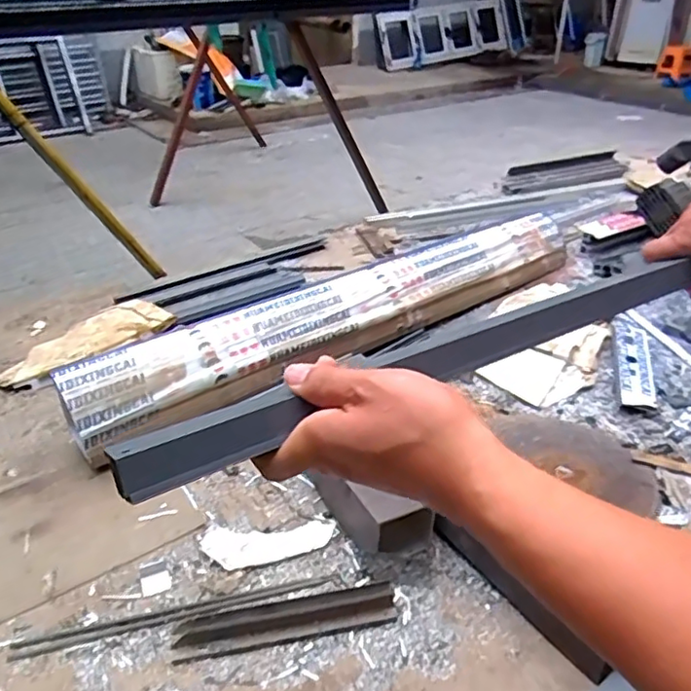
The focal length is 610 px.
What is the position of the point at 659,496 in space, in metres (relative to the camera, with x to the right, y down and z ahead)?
(0.408, 0.197, 0.787)

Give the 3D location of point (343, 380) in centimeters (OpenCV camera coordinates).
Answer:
(-0.1, 2.0, 35.1)

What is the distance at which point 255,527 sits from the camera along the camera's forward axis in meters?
0.751

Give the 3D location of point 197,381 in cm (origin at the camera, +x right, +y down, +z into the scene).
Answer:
(-21.1, 5.2, 86.1)

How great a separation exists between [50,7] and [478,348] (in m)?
2.277

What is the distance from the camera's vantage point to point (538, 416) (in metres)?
0.959

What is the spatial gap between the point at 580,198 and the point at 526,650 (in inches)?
51.90

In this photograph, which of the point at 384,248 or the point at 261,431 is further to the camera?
the point at 384,248

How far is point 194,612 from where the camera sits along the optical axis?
2.158ft

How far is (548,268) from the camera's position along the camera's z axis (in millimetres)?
1281

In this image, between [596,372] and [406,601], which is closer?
[406,601]

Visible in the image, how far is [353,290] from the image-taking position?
3.390ft

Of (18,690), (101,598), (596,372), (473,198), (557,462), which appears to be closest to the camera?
(18,690)

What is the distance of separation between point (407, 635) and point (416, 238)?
100.0 centimetres

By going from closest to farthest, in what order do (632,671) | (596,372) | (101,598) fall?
1. (632,671)
2. (101,598)
3. (596,372)

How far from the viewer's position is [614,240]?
137.7 cm

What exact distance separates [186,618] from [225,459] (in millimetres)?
393

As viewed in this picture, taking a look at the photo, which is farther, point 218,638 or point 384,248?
point 384,248

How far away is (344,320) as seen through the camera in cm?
99.6

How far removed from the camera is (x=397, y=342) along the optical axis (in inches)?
41.73

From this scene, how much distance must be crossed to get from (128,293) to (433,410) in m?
1.028

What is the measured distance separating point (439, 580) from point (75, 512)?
1.504 feet

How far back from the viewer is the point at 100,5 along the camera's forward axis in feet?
6.926
